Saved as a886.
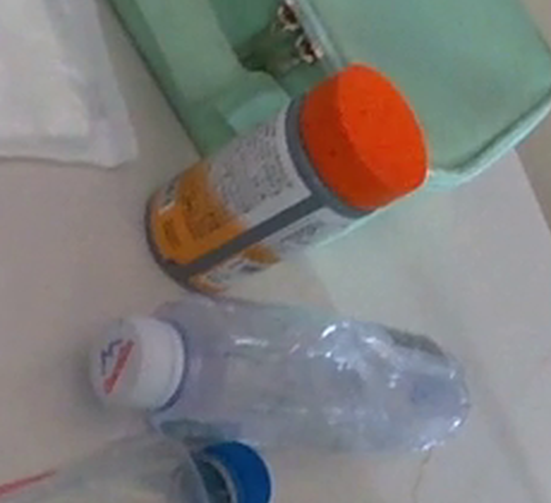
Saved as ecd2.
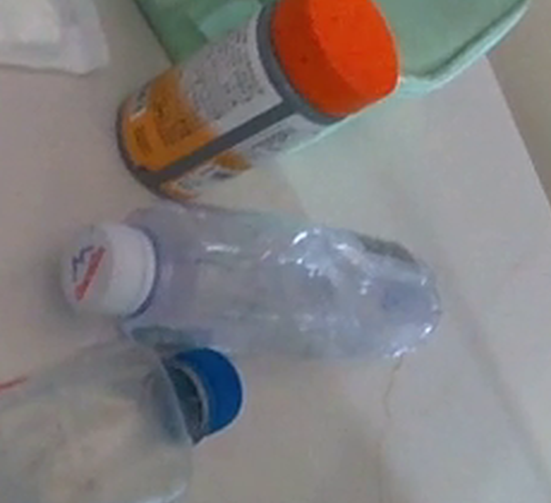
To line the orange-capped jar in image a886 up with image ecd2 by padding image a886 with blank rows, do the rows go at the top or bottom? Bottom.
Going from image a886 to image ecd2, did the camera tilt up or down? Down.
